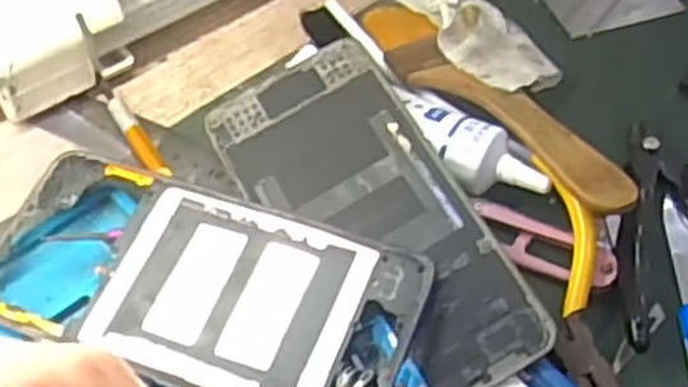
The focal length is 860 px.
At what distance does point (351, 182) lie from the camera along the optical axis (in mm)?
341

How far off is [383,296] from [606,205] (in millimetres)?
90

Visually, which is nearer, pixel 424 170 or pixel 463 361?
pixel 463 361

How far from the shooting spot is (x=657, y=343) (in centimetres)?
32.0

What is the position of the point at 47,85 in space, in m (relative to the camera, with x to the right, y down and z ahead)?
(-0.127, -0.046, 0.380)

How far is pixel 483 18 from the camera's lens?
1.345 ft

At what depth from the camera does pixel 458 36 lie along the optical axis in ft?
1.32

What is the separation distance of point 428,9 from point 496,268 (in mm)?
156

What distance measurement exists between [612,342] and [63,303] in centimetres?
20.9

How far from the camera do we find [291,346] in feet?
0.99

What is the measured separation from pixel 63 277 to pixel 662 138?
0.26 m

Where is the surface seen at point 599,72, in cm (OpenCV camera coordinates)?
(12.4, -5.9, 41.0)

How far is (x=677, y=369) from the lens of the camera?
315mm

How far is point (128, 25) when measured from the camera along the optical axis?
0.40 metres

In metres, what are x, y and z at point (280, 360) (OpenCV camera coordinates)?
(-0.022, 0.058, 0.300)

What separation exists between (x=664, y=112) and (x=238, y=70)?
20.2cm

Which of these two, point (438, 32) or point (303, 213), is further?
point (438, 32)

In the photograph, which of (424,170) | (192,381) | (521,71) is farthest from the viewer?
(521,71)

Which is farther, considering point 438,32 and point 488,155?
point 438,32

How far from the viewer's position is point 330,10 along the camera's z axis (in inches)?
16.61

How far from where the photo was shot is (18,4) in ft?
1.23

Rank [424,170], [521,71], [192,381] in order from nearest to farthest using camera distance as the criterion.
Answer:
[192,381], [424,170], [521,71]

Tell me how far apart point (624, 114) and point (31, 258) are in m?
0.26
